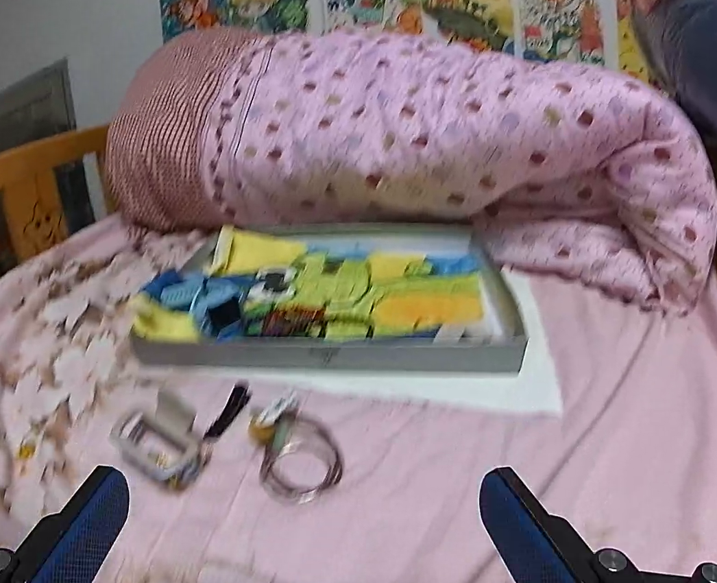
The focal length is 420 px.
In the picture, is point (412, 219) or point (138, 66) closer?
point (412, 219)

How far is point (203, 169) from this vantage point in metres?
0.56

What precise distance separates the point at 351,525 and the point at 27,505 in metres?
0.22

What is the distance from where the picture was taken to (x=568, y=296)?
0.44 m

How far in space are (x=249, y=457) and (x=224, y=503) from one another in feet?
0.13

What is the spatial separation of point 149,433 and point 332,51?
57.8 cm

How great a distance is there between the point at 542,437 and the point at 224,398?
24.3 centimetres

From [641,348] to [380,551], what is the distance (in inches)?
12.30

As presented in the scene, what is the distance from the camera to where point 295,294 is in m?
0.46

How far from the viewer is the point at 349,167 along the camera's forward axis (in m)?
0.49

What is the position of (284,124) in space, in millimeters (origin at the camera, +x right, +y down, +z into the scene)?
(-92, -227, 532)

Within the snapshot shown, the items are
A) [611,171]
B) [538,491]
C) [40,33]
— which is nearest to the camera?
[538,491]

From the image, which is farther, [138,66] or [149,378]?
[138,66]

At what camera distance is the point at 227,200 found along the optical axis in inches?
22.72

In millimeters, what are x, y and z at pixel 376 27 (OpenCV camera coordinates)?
(76, -762, 1044)

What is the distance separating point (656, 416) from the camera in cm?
25.5

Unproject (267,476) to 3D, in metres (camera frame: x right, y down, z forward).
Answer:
(-0.056, 0.117, 0.245)

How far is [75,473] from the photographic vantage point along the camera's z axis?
0.23 metres

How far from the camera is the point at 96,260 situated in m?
0.56

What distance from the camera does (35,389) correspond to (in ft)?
1.00

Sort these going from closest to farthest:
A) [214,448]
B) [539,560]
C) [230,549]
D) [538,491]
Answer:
[539,560] < [230,549] < [538,491] < [214,448]

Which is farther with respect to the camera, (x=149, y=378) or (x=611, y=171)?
(x=611, y=171)

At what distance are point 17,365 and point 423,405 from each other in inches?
16.19
